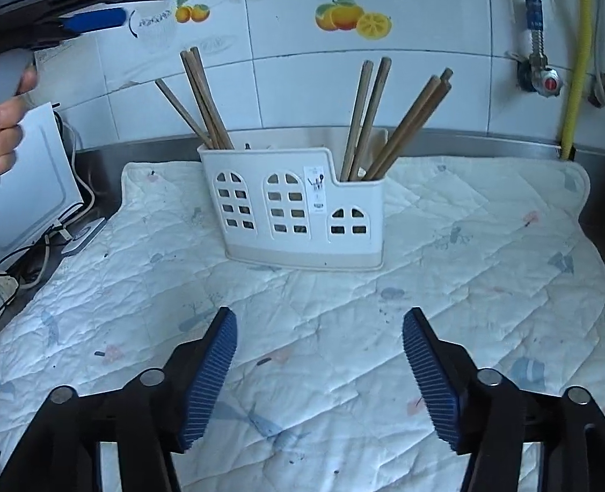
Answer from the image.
- Need depth of the quilted mat at (x=479, y=252) from the camera.
- The quilted mat at (x=479, y=252) sits 355 mm from the camera.
- Need depth of the spot at pixel (x=548, y=47) from the camera.
- The spot at pixel (x=548, y=47) sits 278 mm from the camera.
- Need depth of the white caddy at (x=292, y=208) from the camera.
- The white caddy at (x=292, y=208) sits 332 mm from the camera.
- Need depth of the spot at pixel (x=233, y=438) from the camera.
- The spot at pixel (x=233, y=438) sits 216 mm from the camera.
